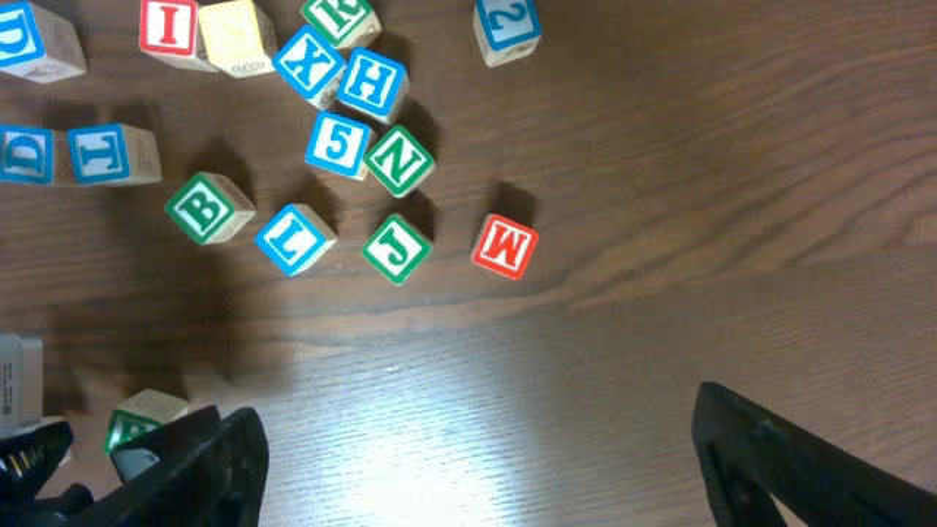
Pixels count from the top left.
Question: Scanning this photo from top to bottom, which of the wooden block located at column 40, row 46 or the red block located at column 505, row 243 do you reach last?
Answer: The red block.

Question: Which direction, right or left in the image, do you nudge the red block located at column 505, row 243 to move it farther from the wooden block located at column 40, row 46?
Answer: Right.

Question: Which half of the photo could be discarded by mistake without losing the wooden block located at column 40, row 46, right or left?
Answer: Right.

